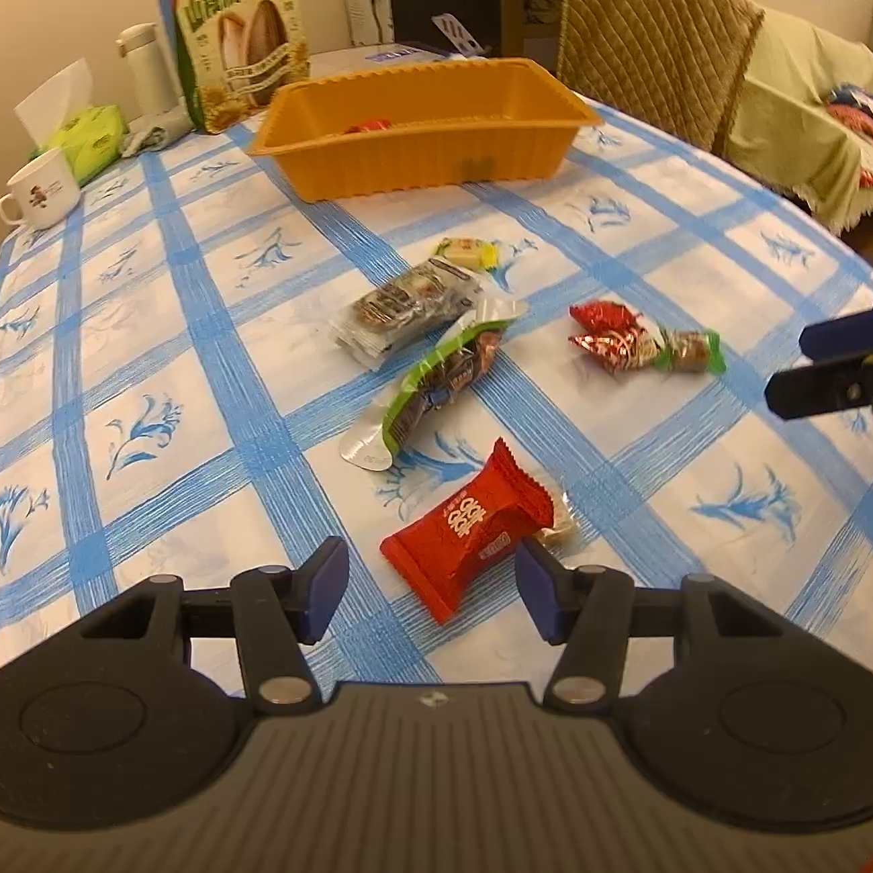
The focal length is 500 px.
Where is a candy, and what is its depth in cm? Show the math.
Pixel: (473, 528)
Opposite edges: (409, 585), (531, 478)
Apparent size = √((531 − 409)² + (585 − 478)²) = 162 px
Real size ≈ 6.3 cm
Depth = focal length × real size / apparent size = 500 × 6.3 / 162 = 19.4 cm
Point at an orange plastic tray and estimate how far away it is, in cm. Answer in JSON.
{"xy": [473, 134], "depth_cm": 32.8}
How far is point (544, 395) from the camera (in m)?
0.248
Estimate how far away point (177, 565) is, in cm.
20.6
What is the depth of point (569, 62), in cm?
84.5
